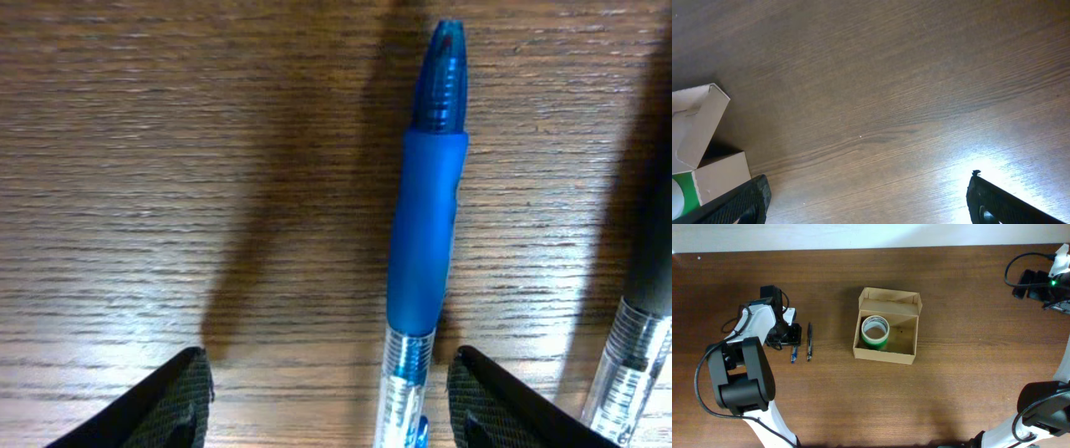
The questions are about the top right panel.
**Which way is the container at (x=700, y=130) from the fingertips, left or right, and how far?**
The arm's lateral step to align the jaws with the container at (x=700, y=130) is 10in left.

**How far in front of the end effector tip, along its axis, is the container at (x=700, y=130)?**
Ignoring sideways offset, the container at (x=700, y=130) is ahead of the fingertips along the approach axis by 8in.

